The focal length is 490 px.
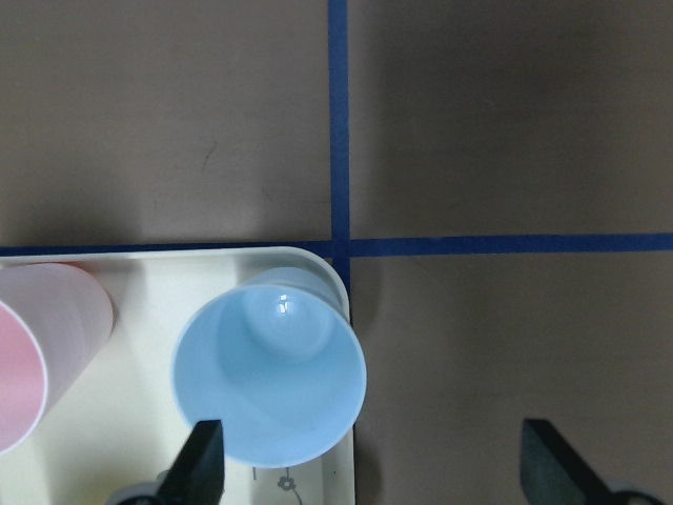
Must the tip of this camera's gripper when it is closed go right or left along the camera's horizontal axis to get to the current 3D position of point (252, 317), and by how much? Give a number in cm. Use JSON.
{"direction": "left", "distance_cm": 6.0}

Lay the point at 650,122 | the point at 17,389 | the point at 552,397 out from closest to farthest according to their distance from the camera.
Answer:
the point at 17,389, the point at 650,122, the point at 552,397

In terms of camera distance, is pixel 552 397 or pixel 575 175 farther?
pixel 552 397

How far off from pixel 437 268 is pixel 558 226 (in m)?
0.070

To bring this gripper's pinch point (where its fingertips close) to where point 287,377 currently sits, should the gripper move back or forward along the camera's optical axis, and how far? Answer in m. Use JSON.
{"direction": "forward", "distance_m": 0.097}

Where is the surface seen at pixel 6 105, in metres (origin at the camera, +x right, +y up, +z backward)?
(-0.172, 0.077, -0.251)

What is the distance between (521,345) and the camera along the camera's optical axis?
279 mm

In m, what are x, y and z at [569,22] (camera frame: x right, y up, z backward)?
(0.118, 0.118, -0.248)

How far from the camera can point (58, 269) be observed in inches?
9.55

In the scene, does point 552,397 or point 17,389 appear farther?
point 552,397

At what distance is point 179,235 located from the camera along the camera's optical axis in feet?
0.867

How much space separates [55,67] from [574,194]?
0.280 m

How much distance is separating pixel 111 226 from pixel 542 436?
229 mm

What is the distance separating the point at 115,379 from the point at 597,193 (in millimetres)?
287

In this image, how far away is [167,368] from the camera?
277 millimetres

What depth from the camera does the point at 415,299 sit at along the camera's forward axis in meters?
0.273

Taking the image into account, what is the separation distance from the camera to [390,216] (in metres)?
0.264

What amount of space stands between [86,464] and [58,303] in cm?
12.9

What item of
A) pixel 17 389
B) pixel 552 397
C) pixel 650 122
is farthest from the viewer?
pixel 552 397

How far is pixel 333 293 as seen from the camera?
0.852ft

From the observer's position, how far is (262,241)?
266mm

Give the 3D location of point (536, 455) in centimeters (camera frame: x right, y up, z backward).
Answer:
(5.4, -5.5, -13.4)

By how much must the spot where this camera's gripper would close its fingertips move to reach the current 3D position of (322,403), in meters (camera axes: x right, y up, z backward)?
(-0.020, -0.011, -0.066)

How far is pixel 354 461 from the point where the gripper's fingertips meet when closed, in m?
0.146

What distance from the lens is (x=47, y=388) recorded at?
0.190 m

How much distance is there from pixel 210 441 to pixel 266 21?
0.203 meters

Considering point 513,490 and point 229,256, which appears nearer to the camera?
point 229,256
